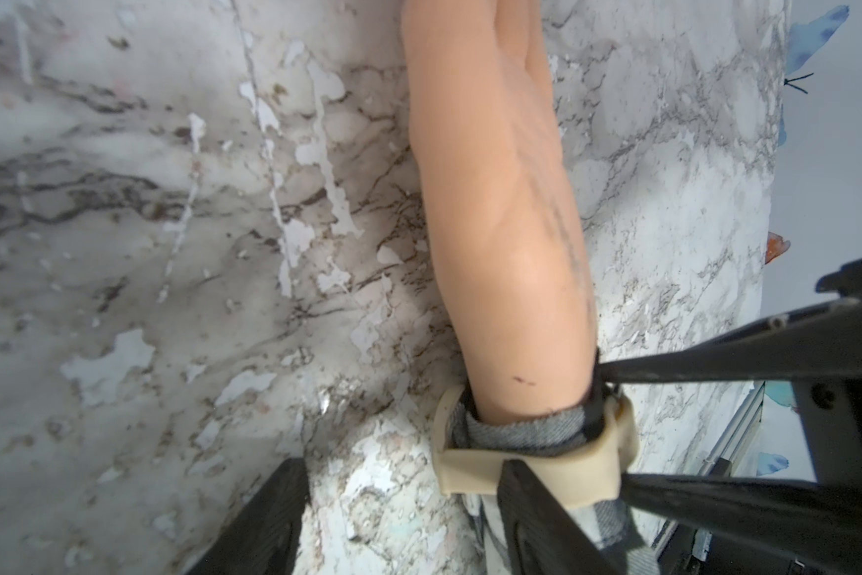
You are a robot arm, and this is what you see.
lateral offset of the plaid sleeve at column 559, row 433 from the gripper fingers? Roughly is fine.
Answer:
Right 0.04 m
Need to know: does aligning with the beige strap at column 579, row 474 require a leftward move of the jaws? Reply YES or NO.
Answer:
NO
